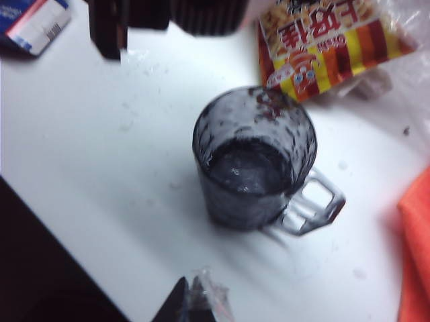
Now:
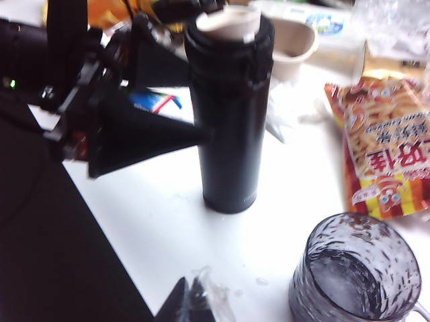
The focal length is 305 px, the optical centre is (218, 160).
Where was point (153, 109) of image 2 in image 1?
[28, 11]
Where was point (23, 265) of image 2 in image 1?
out of view
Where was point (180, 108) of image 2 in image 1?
[66, 7]
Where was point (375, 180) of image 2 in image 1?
[288, 58]
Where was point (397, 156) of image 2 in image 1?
[309, 27]
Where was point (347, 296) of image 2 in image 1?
[262, 183]
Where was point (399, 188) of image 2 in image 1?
[313, 64]
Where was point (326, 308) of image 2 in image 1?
[221, 193]
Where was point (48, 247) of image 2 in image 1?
out of view
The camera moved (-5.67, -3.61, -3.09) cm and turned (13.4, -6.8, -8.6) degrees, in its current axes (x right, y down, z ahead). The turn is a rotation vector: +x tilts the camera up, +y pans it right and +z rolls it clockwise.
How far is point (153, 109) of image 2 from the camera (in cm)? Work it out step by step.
Same point in image 1: (28, 11)
Lens distortion: small
Without the rotation = (28, 11) rotated by (-13.4, 6.8, 8.6) degrees = (104, 77)
Shift in x = 104 - 153 = -49 px
Pixels from centre = 104 - 218 = -114 px
Depth = (focal length * move right - pixels from centre * move ahead) / shift = (305 * (-5.67) - (-114) * (-3.09)) / (-49) = (-1729.35 - 352.26) / (-49) = -2081.61 / (-49) = 42.5 cm
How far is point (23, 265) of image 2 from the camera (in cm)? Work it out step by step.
Same point in image 1: out of view, so can't triangulate
Depth: about 32.2 cm
